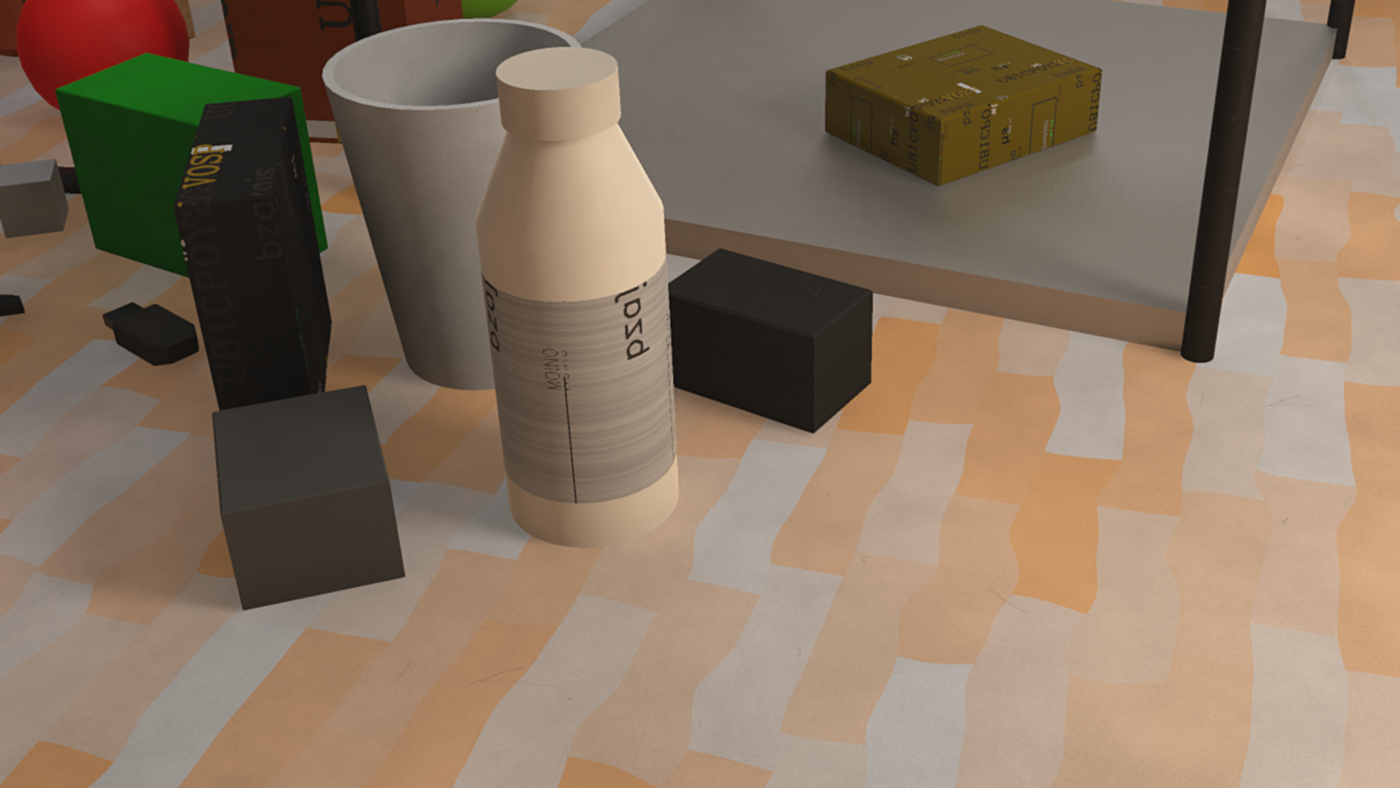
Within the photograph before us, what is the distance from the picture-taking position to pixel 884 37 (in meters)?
0.748

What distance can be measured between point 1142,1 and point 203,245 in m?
0.535

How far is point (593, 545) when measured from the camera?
44.8 cm

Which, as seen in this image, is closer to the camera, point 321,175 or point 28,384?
point 28,384

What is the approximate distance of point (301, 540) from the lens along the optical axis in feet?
1.391

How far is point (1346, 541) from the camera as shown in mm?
438

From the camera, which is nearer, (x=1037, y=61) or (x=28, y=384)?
(x=28, y=384)

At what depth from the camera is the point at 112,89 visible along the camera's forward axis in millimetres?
584

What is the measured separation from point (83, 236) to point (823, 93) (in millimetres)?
305

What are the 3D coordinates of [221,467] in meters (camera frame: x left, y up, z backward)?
(0.127, -0.019, -0.431)

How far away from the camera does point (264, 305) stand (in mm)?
471

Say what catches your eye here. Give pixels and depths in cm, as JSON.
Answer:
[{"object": "block", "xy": [770, 338], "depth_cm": 48.4}, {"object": "box", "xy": [254, 254], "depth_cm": 46.3}]

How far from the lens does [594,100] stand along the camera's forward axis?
0.394 m

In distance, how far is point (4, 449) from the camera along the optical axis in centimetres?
50.2

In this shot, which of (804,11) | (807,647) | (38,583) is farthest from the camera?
(804,11)

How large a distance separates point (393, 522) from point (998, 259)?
0.772ft

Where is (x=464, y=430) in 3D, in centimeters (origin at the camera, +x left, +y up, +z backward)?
(7.3, -1.1, -50.2)

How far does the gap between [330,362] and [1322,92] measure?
44.5cm
